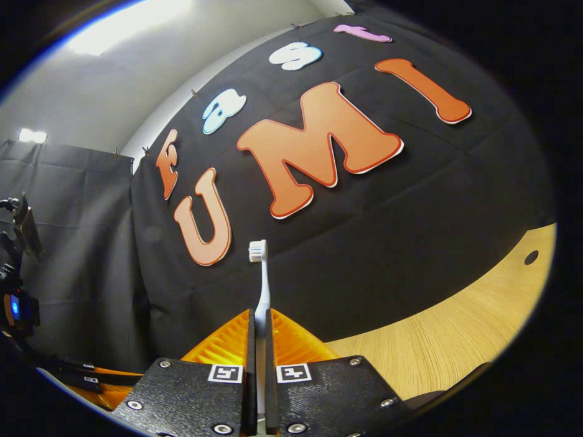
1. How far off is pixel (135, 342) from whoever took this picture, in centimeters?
48.9 centimeters.
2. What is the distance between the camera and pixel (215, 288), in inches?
22.8 inches.
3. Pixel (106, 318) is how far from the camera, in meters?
0.440 meters.
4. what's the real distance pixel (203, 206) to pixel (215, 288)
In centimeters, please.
31.4 centimeters.
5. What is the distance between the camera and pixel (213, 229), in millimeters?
596 millimeters.
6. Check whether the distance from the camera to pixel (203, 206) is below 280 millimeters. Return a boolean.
False
